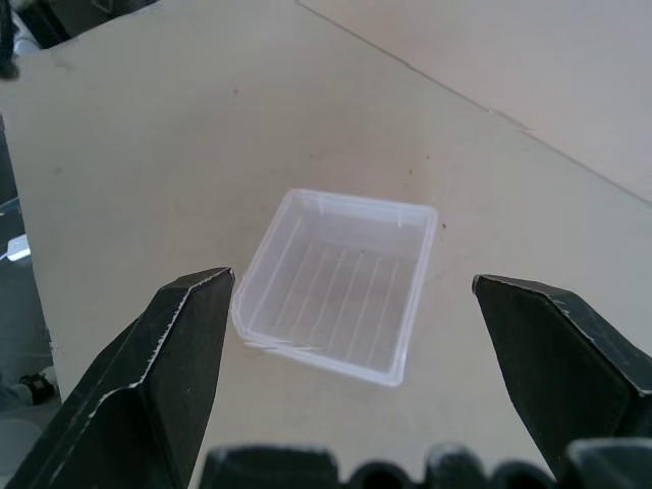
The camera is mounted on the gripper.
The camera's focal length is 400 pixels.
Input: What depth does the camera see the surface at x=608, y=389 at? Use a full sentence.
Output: Along the camera's viewing axis, the surface at x=608, y=389 is 61 mm out.
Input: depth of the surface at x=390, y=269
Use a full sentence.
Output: Seen from the camera, the surface at x=390, y=269 lies at a depth of 284 mm.
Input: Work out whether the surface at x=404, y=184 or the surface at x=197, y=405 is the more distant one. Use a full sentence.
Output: Depth comparison of the surface at x=404, y=184 and the surface at x=197, y=405: the farther is the surface at x=404, y=184.
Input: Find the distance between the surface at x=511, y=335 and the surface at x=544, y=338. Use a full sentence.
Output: Measured in 3D, the distance from the surface at x=511, y=335 to the surface at x=544, y=338 is 11 mm.
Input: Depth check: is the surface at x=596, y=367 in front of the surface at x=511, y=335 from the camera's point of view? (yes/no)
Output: Yes
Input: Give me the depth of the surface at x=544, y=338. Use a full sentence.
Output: The image puts the surface at x=544, y=338 at a depth of 75 mm.
